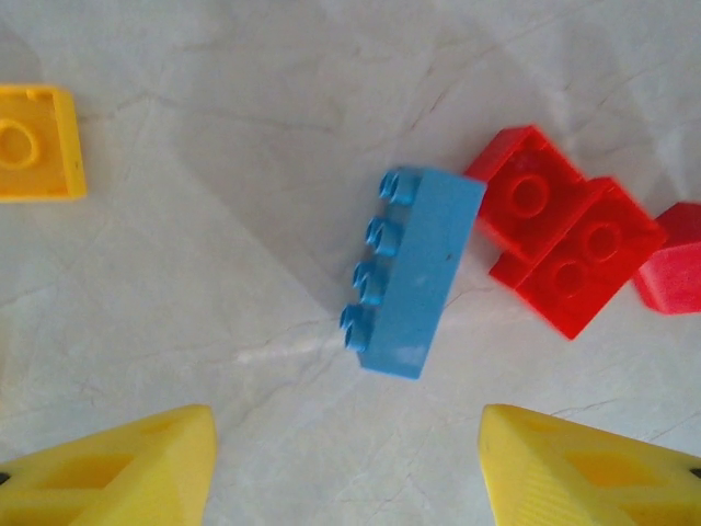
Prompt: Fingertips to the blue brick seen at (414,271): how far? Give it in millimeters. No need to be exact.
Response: Approximately 51 mm.

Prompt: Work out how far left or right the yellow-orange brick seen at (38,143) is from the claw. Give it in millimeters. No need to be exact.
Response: Left by 89 mm.

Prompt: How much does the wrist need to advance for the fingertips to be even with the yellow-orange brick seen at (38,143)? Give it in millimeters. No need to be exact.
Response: Approximately 58 mm.

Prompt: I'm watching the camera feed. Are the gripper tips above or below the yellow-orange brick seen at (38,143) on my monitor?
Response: Below.

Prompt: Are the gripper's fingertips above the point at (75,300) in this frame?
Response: No.

